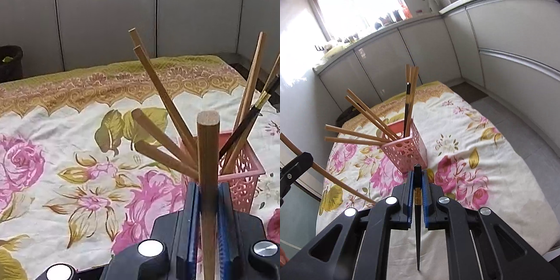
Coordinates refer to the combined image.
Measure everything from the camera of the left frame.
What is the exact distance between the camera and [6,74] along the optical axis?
0.848 meters

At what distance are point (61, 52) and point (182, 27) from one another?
20.62 inches

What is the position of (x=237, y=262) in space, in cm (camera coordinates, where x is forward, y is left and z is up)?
(7.5, -2.6, -3.6)

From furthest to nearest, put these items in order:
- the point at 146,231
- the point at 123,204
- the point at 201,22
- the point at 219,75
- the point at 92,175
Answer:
the point at 201,22 → the point at 219,75 → the point at 92,175 → the point at 123,204 → the point at 146,231

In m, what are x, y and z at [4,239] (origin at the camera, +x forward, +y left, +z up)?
(0.344, 0.184, -0.129)

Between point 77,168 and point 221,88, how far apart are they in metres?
0.343

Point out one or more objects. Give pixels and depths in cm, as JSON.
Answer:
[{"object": "wooden chopstick", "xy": [208, 170], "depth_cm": 10.8}]

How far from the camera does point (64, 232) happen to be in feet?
1.160

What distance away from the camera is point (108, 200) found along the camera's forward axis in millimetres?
393

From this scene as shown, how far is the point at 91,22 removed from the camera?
3.574 ft

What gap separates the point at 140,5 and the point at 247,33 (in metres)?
0.500

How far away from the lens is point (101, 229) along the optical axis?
0.356m

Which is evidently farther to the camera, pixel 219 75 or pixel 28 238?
pixel 219 75

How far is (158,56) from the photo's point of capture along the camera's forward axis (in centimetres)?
125.5

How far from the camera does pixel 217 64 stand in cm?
68.3

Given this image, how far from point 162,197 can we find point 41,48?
3.060 feet

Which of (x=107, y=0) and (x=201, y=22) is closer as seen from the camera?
(x=107, y=0)

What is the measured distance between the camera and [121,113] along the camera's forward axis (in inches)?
21.53
